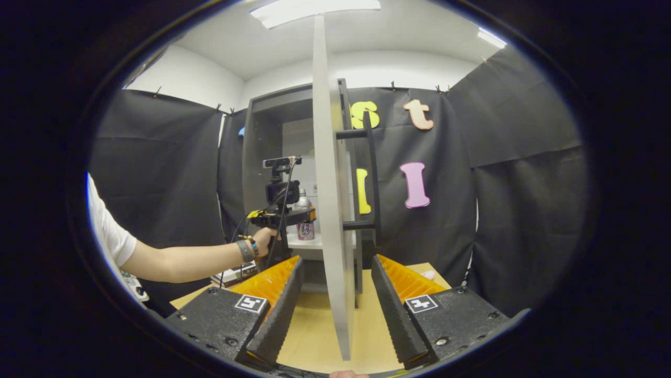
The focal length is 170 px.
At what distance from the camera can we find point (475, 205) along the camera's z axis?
0.791 metres

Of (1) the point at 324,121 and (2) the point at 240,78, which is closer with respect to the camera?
(1) the point at 324,121

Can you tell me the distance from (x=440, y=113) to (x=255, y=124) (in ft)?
3.566

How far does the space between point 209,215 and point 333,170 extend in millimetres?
1096

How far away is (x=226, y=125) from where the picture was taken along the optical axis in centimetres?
95.5

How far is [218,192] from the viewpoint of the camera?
3.028 feet

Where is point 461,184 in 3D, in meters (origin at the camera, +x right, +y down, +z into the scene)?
(0.747, -0.058, 0.820)

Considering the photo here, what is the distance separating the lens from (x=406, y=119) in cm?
91.7

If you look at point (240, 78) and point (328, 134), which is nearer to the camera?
point (328, 134)

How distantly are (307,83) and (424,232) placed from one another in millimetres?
1015

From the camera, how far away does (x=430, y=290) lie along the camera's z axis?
0.077 metres

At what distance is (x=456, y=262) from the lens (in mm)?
828

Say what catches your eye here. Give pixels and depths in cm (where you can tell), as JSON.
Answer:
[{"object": "bottle", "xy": [305, 229]}, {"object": "wooden table", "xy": [315, 325]}, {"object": "white cabinet door", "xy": [330, 210], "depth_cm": 11.9}]

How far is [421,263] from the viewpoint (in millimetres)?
835

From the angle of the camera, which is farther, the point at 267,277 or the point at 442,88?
the point at 442,88

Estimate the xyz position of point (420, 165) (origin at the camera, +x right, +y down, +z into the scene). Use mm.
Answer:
(481, -182, 877)

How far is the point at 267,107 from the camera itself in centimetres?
49.5

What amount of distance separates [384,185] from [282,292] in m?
0.895
